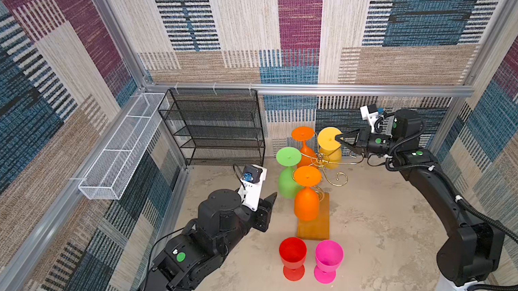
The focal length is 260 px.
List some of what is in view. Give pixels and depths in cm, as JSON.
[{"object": "red wine glass", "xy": [292, 249], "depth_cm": 77.7}, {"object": "pink wine glass", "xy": [330, 254], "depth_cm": 81.3}, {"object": "black mesh shelf", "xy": [211, 121], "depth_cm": 110.8}]
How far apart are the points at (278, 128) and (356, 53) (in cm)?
43.8
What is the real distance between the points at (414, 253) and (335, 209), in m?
0.331
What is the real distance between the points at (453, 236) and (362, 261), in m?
0.463
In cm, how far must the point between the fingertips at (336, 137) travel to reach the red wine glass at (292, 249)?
36.3
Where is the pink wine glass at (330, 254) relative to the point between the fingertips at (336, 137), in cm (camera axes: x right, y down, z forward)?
-1.4, 36.2, 3.9
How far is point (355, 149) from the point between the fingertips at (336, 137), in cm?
7.7
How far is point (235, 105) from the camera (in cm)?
104.0
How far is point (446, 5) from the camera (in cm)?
78.4
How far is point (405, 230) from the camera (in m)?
0.992
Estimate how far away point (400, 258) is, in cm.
91.8
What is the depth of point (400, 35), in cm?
84.8
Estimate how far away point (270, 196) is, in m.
0.584
